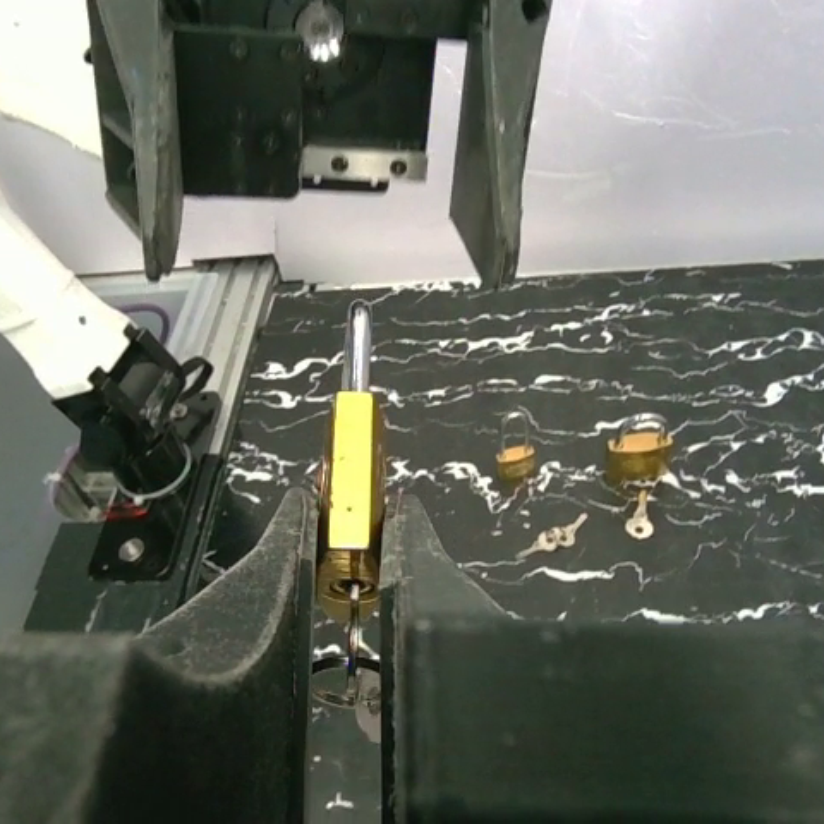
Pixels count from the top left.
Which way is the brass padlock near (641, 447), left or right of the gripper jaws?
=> right
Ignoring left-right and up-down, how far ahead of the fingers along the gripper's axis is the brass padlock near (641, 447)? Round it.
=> 26 cm
